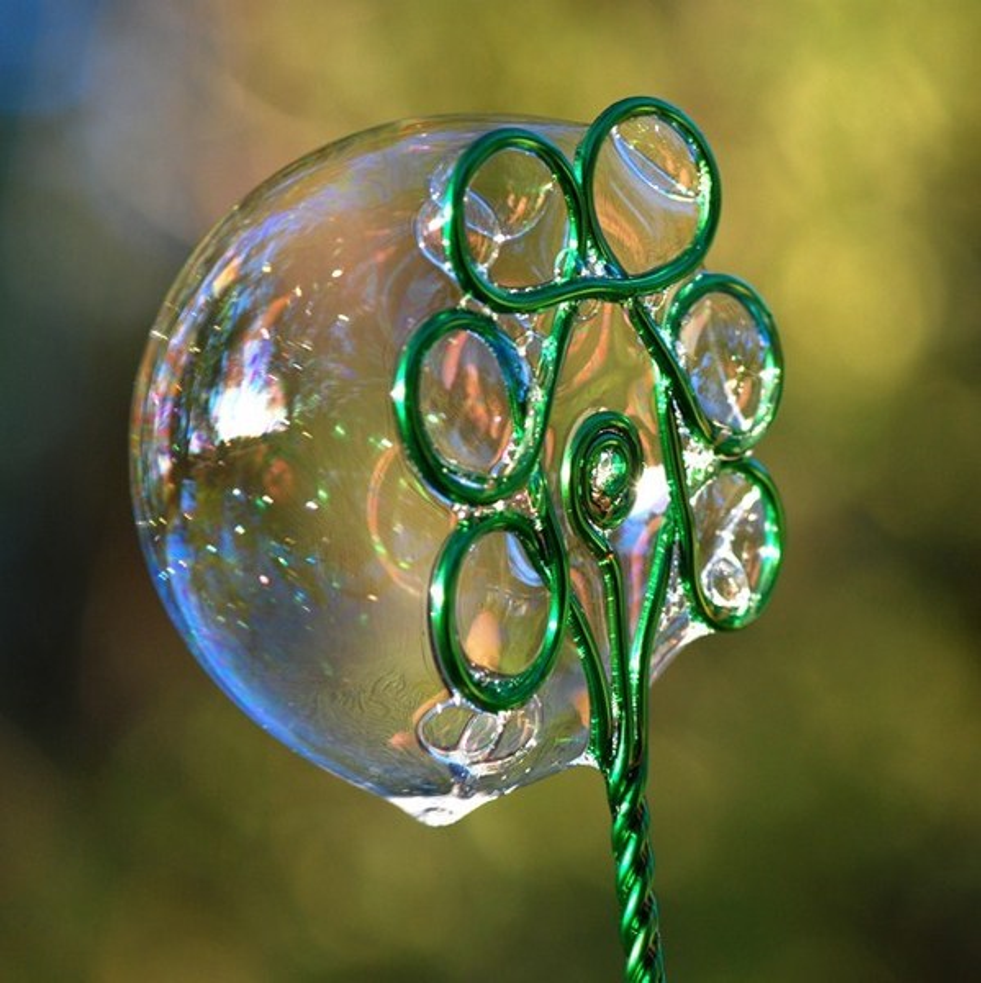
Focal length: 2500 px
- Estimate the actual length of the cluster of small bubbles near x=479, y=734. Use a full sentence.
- Tip to tip, the cluster of small bubbles near x=479, y=734 measures about 0.5 inches.
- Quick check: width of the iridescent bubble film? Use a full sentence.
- From the image, the width of the iridescent bubble film is estimated at 2.7 inches.
